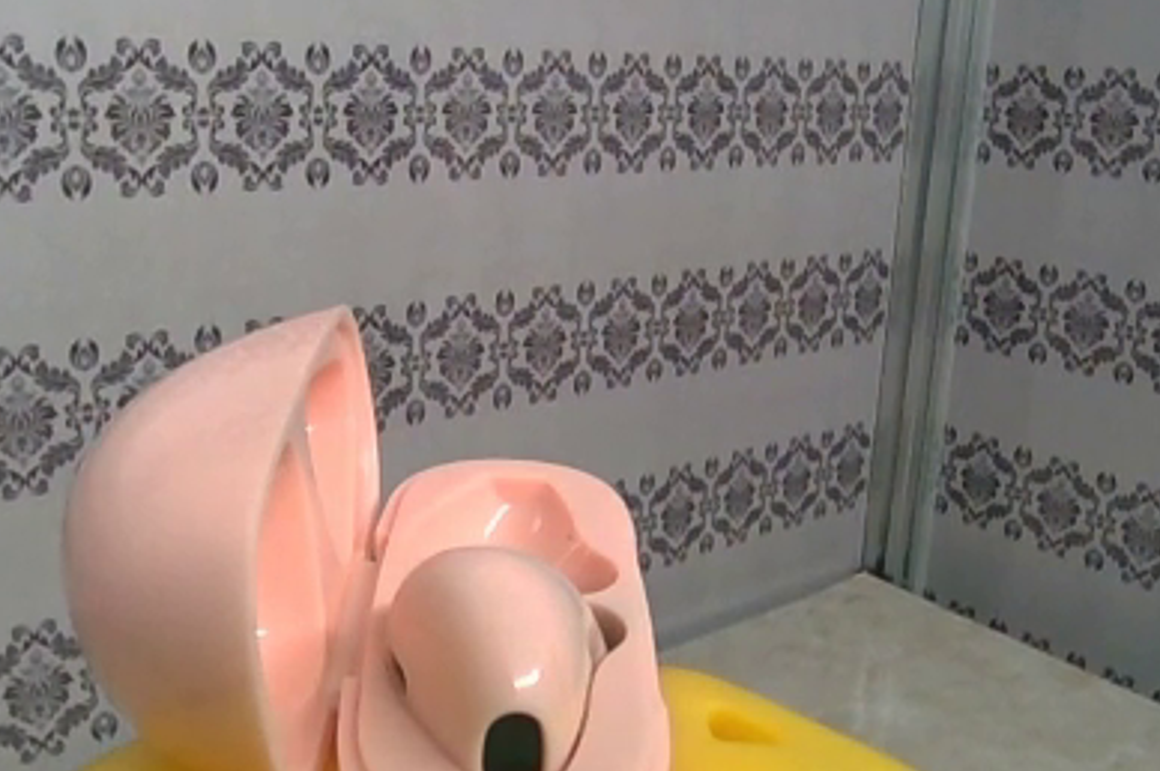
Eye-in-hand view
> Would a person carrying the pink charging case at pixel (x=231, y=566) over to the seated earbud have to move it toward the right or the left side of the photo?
right
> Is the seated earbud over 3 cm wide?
No
